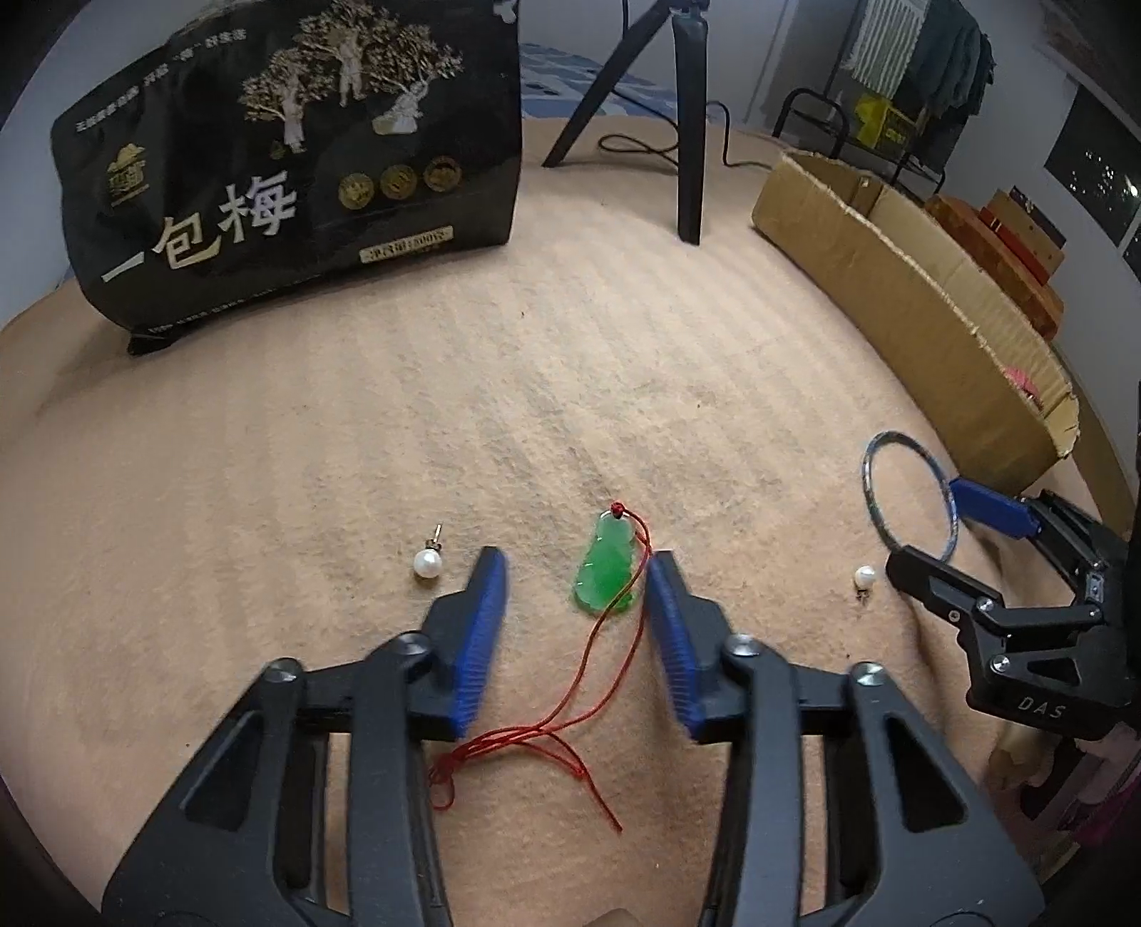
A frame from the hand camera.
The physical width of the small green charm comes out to 0.015 metres.
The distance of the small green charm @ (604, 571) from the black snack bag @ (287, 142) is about 0.212 metres.
